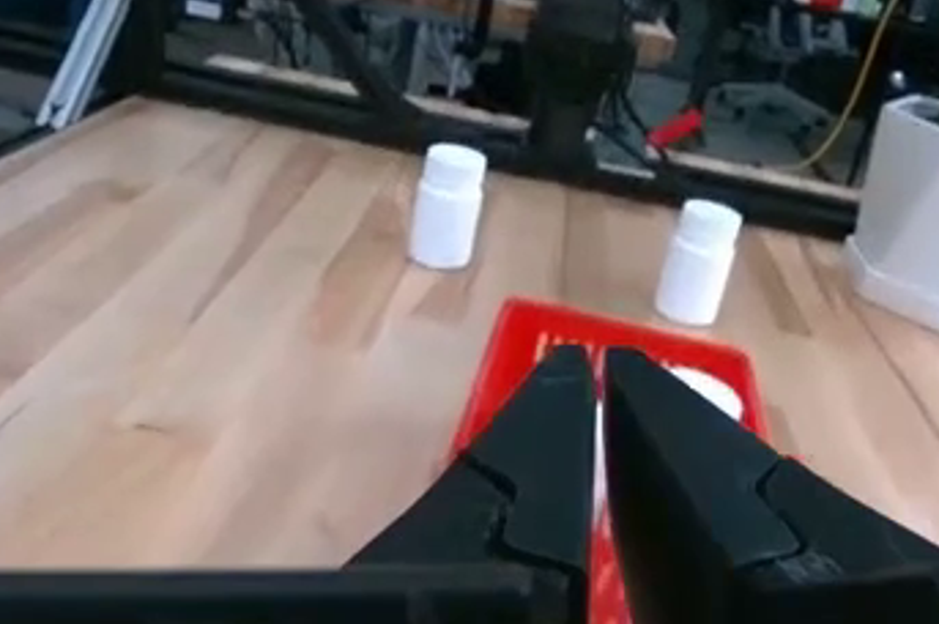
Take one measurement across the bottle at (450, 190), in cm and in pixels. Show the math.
Physical span ~ 7.8 cm
Edge pixels: (436, 269), (459, 145)
Apparent span = sqrt((459 - 436)**2 + (269 - 145)**2) = 126 px
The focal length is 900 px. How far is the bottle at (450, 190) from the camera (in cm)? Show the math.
Distance from the camera = focal length * physical span / apparent span = 900 * 7.8 / 126 = 55.7 cm
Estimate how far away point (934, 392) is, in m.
0.536
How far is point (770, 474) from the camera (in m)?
0.072
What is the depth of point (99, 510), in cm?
31.5
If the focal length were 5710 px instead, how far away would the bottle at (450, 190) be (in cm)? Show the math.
Distance from the camera = focal length * physical span / apparent span = 5710 * 7.8 / 126 = 353.5 cm
